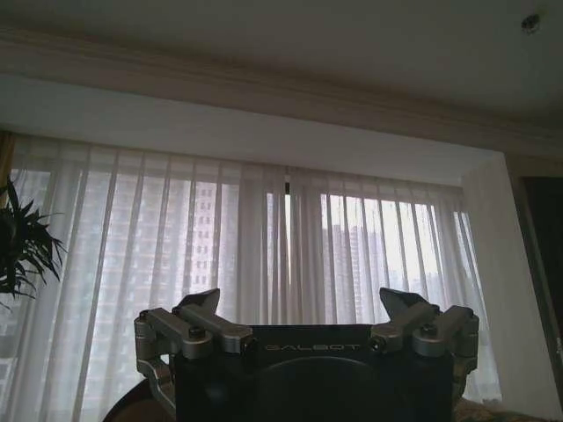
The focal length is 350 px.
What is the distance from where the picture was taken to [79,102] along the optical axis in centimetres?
190.7

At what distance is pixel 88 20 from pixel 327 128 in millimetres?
1373

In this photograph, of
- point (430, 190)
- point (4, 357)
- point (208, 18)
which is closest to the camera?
point (208, 18)

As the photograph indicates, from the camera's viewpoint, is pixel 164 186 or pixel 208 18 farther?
pixel 164 186

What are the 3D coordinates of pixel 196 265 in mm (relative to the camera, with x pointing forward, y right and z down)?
(2491, -625, 368)

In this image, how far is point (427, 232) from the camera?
10.349ft

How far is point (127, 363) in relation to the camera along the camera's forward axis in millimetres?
2183

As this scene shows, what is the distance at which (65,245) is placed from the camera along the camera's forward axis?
2.291 m

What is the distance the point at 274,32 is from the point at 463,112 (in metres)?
1.433

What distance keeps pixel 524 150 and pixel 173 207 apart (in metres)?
2.587

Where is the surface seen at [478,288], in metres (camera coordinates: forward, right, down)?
(3.084, 1.738, 0.663)

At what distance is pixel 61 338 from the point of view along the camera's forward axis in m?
2.137

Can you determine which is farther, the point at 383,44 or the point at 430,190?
the point at 430,190

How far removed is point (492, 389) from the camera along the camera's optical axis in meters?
2.848

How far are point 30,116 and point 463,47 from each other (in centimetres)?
250.4

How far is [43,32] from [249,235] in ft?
5.620

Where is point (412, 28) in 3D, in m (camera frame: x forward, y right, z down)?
(1.695, 0.631, -0.916)

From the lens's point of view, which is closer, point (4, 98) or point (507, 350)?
point (4, 98)

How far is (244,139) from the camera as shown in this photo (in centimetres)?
233.0

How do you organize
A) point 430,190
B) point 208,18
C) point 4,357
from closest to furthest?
point 208,18
point 4,357
point 430,190

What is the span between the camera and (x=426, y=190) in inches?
130.11

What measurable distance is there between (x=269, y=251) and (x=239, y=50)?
1.438 metres

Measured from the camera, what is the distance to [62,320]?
2169mm
